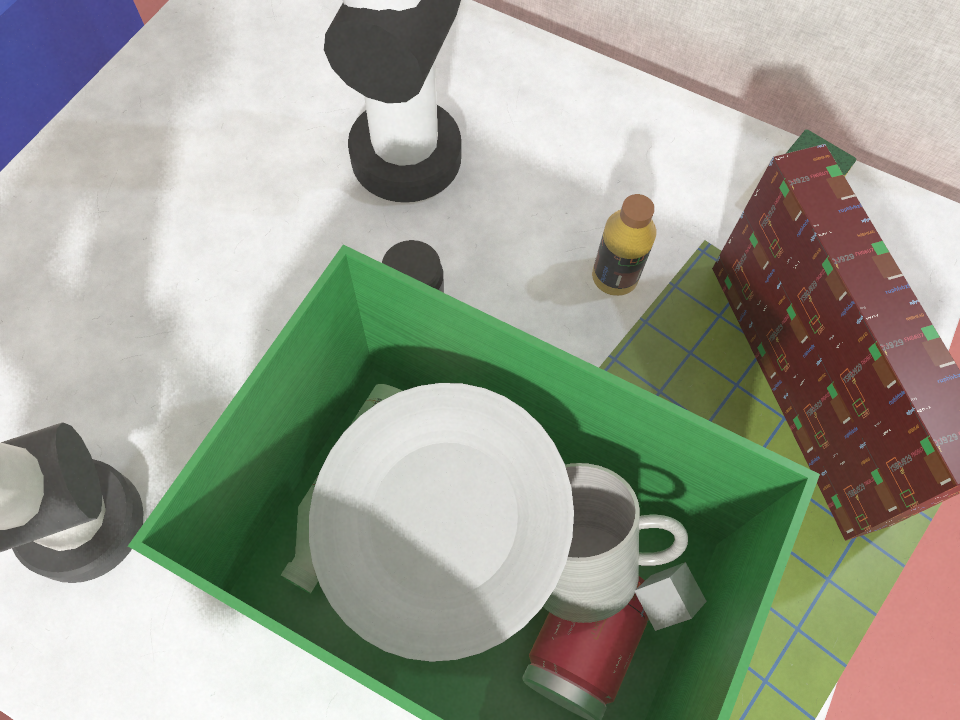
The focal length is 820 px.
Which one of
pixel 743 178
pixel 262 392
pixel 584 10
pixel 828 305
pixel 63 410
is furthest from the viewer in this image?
pixel 584 10

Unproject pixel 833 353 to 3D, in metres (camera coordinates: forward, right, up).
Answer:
(0.696, 0.301, 0.006)

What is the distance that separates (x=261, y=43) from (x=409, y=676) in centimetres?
75.0

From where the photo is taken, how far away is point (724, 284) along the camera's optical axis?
859 millimetres

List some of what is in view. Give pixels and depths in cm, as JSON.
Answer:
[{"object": "mug", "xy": [598, 533], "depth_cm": 68.8}, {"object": "box", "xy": [843, 345], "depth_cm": 67.9}]

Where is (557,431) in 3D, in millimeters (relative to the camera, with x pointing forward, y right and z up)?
(712, 67, -62)

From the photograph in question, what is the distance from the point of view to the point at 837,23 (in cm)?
88.0

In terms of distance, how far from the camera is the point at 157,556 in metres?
0.52

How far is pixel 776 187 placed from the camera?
28.10 inches

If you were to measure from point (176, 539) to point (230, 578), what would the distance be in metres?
0.15

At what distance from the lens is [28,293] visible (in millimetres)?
849

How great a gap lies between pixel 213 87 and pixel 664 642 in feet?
2.57

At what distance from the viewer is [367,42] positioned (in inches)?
27.99

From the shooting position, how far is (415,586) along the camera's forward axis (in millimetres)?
605

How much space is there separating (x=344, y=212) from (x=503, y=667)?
49.9 centimetres

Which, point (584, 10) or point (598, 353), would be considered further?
point (584, 10)

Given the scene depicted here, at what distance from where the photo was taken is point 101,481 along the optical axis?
28.85 inches

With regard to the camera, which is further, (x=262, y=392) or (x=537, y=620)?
(x=537, y=620)
